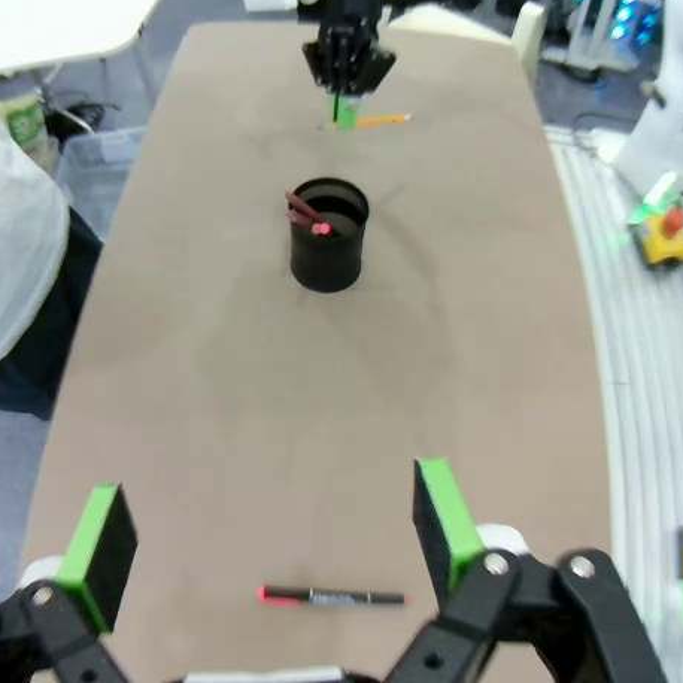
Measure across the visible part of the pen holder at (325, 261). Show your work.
Physical size ~ 12.3 cm
Edge pixels: (323, 292), (334, 179)
Size in pixels = sqrt((334 - 323)**2 + (292 - 179)**2) = 114 px
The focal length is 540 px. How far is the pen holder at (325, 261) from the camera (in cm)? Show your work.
Depth = focal length * physical size / size in pixels = 540 * 12.3 / 114 = 58.3 cm
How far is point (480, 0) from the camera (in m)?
2.11
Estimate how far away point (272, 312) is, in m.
0.59
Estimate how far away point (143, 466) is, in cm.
52.2
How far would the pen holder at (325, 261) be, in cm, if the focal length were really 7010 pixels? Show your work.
Depth = focal length * physical size / size in pixels = 7010 * 12.3 / 114 = 756.3 cm
